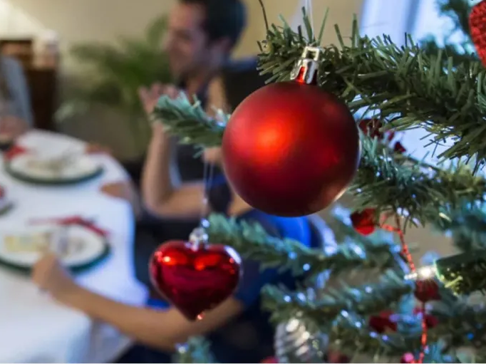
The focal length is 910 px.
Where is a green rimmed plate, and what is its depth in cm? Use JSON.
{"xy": [33, 244], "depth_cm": 213.5}
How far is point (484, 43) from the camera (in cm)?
128.8
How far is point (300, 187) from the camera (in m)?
1.165
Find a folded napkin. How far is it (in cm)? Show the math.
Pixel: (75, 223)
Endpoints: (31, 220), (110, 232)
Apparent size = √((110 − 31)² + (232 − 220)²) = 80 px
True size ≈ 20.0 cm
Distance = focal length × true size / apparent size = 910 × 20.0 / 80 = 227.5 cm
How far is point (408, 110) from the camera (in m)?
1.170
